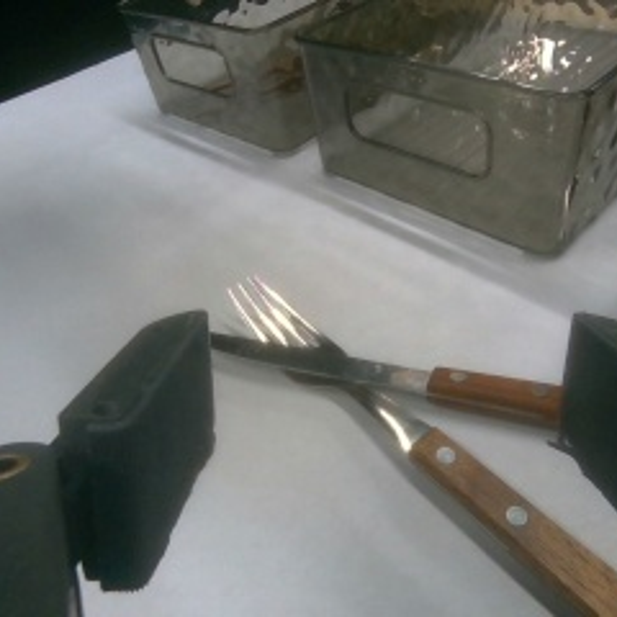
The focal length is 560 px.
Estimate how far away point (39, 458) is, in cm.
6.6
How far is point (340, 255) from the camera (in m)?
0.271
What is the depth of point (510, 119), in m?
0.215
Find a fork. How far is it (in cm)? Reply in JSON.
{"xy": [561, 561], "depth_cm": 14.7}
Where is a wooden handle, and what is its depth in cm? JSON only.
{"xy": [600, 592], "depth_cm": 14.1}
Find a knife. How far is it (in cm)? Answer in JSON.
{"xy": [512, 399], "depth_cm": 18.7}
